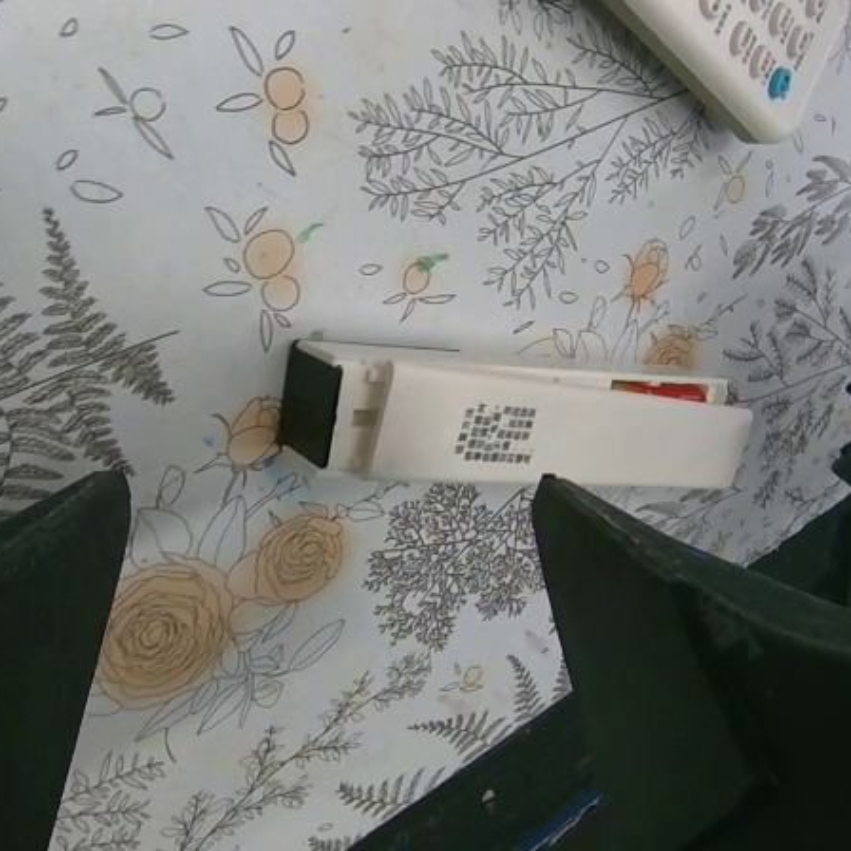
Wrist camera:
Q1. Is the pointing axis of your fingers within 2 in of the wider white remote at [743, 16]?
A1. no

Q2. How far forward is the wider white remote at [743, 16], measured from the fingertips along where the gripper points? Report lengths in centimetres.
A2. roughly 12.5 cm

